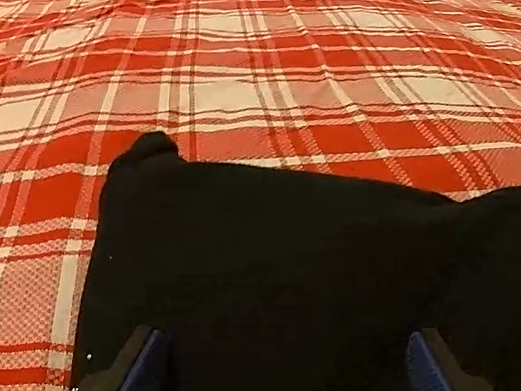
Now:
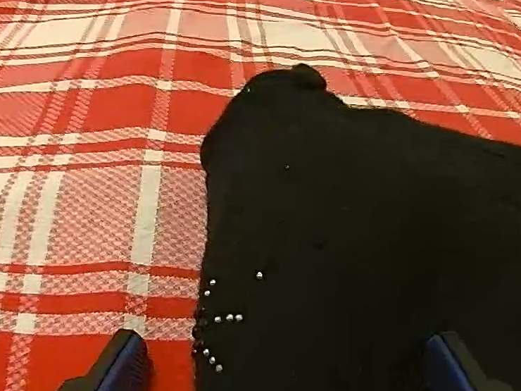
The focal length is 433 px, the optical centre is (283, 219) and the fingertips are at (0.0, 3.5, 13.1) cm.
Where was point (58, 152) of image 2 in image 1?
[1, 245]
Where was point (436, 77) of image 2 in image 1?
[363, 120]
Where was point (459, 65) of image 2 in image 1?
[393, 101]
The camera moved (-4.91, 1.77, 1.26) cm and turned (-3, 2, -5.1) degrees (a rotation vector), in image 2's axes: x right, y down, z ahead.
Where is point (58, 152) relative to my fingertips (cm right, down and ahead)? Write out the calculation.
Same point in image 1: (1, 245)
Lens distortion: too large to triangulate
Depth ≈ 15.8 cm
Right of the camera ≈ -9.2 cm
Down from the camera ≈ -2.7 cm
Offset = (right, down, depth) - fingertips = (-9.2, -2.7, 15.8) - (0.0, 3.5, 13.1) = (-9.2, -6.2, 2.7) cm
Between the fingers? no
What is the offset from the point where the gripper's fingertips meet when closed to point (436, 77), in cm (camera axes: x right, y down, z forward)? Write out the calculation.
Same point in image 1: (363, 120)
Lens distortion: too large to triangulate
Depth ≈ 25.0 cm
Right of the camera ≈ 9.7 cm
Down from the camera ≈ -8.9 cm
Offset = (right, down, depth) - fingertips = (9.7, -8.9, 25.0) - (0.0, 3.5, 13.1) = (9.7, -12.4, 11.9) cm
Between the fingers? no
